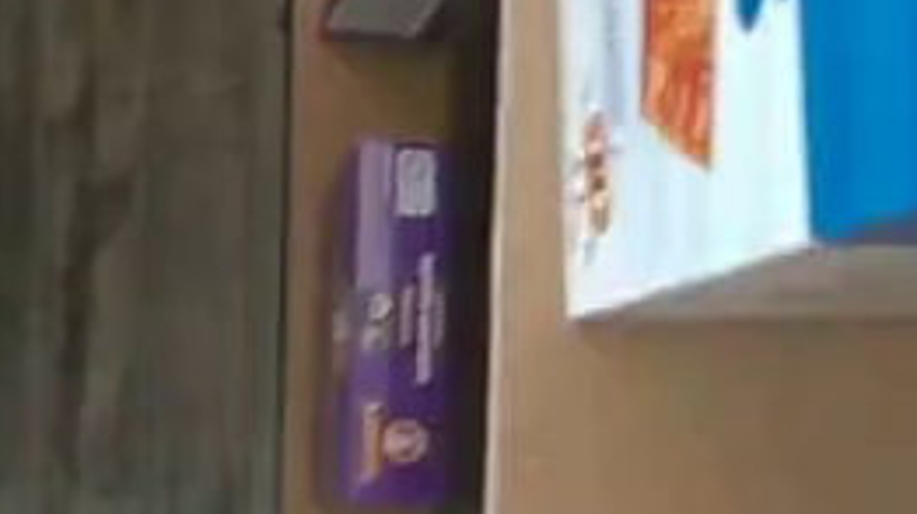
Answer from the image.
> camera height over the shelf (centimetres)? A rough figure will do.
34 cm
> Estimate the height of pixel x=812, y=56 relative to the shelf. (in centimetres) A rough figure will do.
14 cm
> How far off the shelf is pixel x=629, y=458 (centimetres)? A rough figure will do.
0 cm
